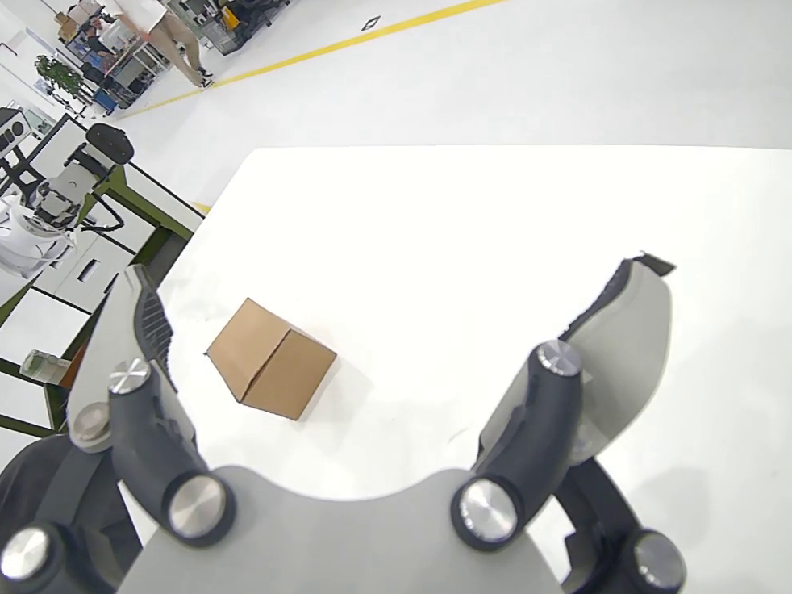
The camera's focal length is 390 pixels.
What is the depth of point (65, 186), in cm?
48.8
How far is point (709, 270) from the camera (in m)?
0.254
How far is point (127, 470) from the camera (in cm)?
6.4
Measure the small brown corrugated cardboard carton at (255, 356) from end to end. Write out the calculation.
True span ≈ 11.5 cm
Endpoints: (219, 333), (313, 394)
Span in pixels = √((313 - 219)² + (394 - 333)²) = 112 px
